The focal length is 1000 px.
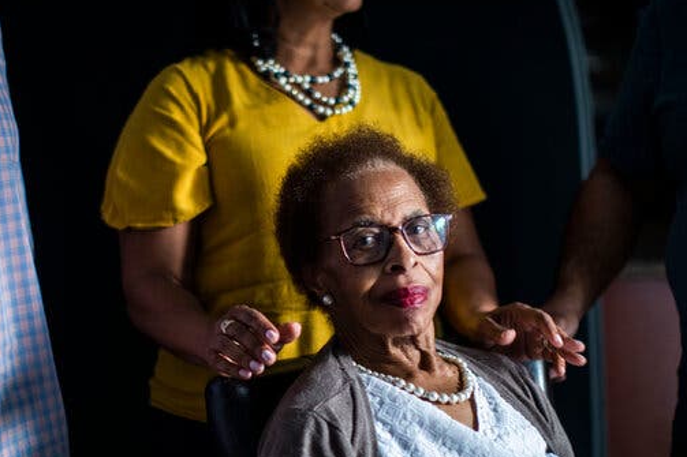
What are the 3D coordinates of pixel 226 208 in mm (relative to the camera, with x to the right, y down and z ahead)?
(-202, -35, 1724)

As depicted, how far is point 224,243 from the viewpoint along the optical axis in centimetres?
174

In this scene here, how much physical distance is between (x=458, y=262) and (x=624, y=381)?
3.15 feet

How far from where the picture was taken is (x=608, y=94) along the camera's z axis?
3.69 m

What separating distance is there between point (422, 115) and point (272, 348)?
28.4 inches

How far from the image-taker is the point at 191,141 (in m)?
1.69

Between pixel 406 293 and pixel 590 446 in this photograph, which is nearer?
pixel 406 293

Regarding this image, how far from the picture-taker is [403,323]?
142cm

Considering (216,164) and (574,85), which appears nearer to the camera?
(216,164)

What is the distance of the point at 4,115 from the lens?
1528mm

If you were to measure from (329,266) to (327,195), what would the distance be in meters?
0.10

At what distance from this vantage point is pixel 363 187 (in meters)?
1.46

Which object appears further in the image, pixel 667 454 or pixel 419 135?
pixel 667 454

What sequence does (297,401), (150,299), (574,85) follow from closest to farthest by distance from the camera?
(297,401)
(150,299)
(574,85)

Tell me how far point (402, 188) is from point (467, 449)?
1.27 ft

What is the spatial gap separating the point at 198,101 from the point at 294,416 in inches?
25.7

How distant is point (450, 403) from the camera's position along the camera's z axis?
145 centimetres

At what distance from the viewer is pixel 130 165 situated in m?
1.71

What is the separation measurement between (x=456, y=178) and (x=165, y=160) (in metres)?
0.57

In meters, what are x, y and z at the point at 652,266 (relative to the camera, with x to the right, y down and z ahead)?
(0.86, 0.11, 2.77)

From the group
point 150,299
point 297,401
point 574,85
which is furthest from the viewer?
point 574,85

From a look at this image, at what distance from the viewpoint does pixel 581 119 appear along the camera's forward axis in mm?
2291

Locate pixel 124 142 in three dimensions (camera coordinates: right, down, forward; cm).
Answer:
(-38, -15, 173)
